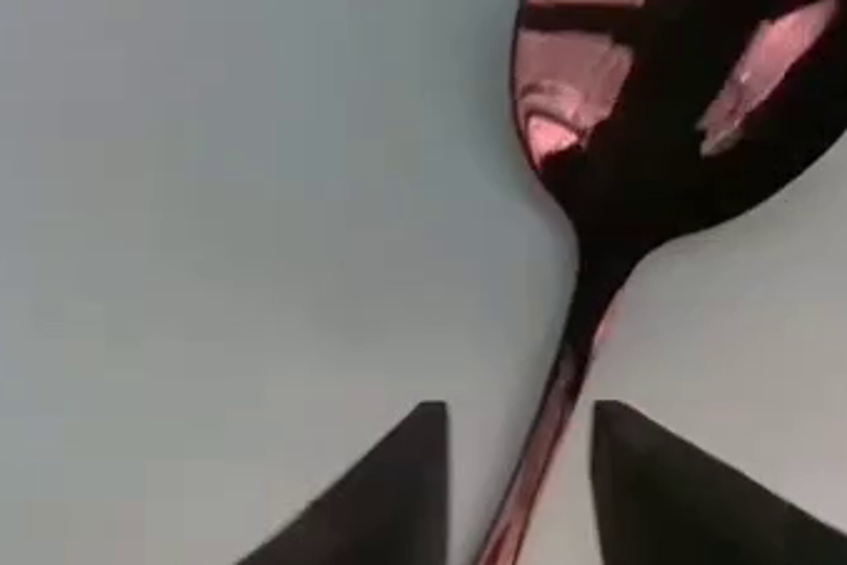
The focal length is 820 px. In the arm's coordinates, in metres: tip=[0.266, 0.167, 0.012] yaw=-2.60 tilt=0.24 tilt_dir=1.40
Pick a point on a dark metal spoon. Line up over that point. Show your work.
Dark metal spoon: at (715, 33)
Going straight down, the gripper lands at: (547, 375)
Offset right in the picture ≈ 0.014 m
Offset up in the picture ≈ 0.053 m
Picture right, in the arm's axes = (cos(yaw), sin(yaw)) = (cos(-2.60), sin(-2.60)) = (-0.857, -0.516)
Picture up, in the arm's axes = (-sin(yaw), cos(yaw)) = (0.516, -0.857)
Move = offset right · picture right + offset up · picture up = 0.014 · (-0.857, -0.516) + 0.053 · (0.516, -0.857) = (0.015, -0.053) m
Goal = tip + move = (0.266, 0.167) + (0.015, -0.053) = (0.281, 0.114) m
Length of the move = √(0.015² + (-0.053)²) = 0.055 m
Lined up before moving (within 0.02 m)? 0.055 ≥ 0.02, so no
